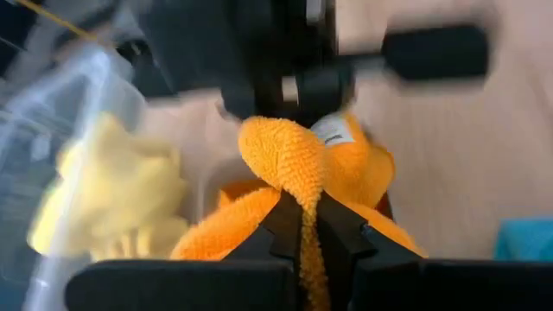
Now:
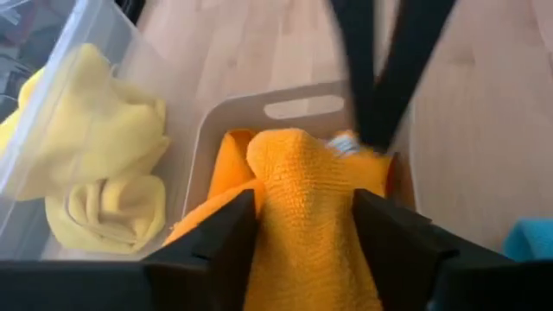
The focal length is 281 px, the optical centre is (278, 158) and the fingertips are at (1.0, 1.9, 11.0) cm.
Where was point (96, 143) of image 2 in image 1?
[123, 198]
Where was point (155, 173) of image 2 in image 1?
[178, 213]
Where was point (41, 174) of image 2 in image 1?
[82, 232]
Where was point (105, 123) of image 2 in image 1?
[130, 179]
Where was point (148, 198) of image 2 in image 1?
[175, 238]
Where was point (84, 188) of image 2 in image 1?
[119, 239]
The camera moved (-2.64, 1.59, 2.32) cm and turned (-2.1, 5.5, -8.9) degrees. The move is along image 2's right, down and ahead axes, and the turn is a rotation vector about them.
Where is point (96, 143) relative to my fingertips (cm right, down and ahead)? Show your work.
In image 1: (123, 198)
Lens distortion: small
Corrected for the turn = (123, 198) rotated by (2.1, -5.5, 8.9) degrees = (82, 162)
Parallax in y = 162 - 143 = 19 px
Pixels from centre = 162 - 158 = 4 px
Depth = (focal length * move down - pixels from centre * move ahead) / parallax = (281 * 1.59 - 4 * 2.32) / 19 = (446.79 - 9.28) / 19 = 437.51 / 19 = 23.0 cm
Right of the camera ≈ -15.1 cm
Down from the camera ≈ -1.2 cm
Offset = (right, down, depth) - fingertips = (-15.1, -1.2, 23.0) - (1.0, 1.9, 11.0) = (-16.1, -3.1, 12.0) cm
Between the fingers? no
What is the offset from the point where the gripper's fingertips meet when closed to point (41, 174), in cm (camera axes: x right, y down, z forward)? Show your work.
In image 1: (82, 232)
Lens distortion: small
Corrected for the turn = (82, 232) rotated by (2.1, -5.5, 8.9) degrees = (31, 191)
Parallax in y = 191 - 174 = 17 px
Pixels from centre = 191 - 158 = 33 px
Depth = (focal length * move down - pixels from centre * move ahead) / parallax = (281 * 1.59 - 33 * 2.32) / 17 = (446.79 - 76.56) / 17 = 370.23 / 17 = 21.8 cm
Right of the camera ≈ -18.7 cm
Down from the camera ≈ 1.3 cm
Offset = (right, down, depth) - fingertips = (-18.7, 1.3, 21.8) - (1.0, 1.9, 11.0) = (-19.7, -0.6, 10.8) cm
Between the fingers? no
